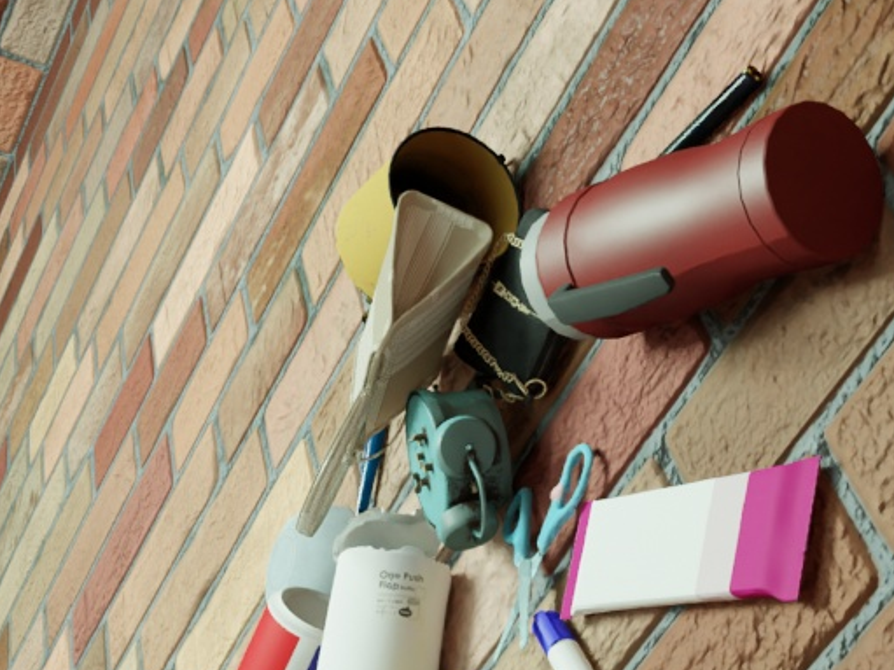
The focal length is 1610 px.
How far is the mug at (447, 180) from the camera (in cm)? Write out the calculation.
Edges: (335, 238), (512, 177)
Real size across the view ≈ 12.9 cm
Size in the image = √((512 − 335)² + (238 − 177)²) = 187 px
Depth = focal length × real size ÷ size in the image = 1610 × 12.9 ÷ 187 = 111.1 cm
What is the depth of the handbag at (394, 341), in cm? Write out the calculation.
Edges: (419, 190), (309, 536)
Real size across the view ≈ 22.9 cm
Size in the image = √((419 − 309)² + (536 − 190)²) = 363 px
Depth = focal length × real size ÷ size in the image = 1610 × 22.9 ÷ 363 = 101.6 cm
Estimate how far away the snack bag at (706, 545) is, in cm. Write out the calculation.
Edges: (572, 545), (810, 529)
Real size across the view ≈ 12.1 cm
Size in the image = √((810 − 572)² + (545 − 529)²) = 239 px
Depth = focal length × real size ÷ size in the image = 1610 × 12.1 ÷ 239 = 81.5 cm
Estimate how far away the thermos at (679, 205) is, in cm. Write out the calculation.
Edges: (523, 289), (878, 163)
Real size across the view ≈ 19.2 cm
Size in the image = √((878 − 523)² + (289 − 163)²) = 377 px
Depth = focal length × real size ÷ size in the image = 1610 × 19.2 ÷ 377 = 82.0 cm
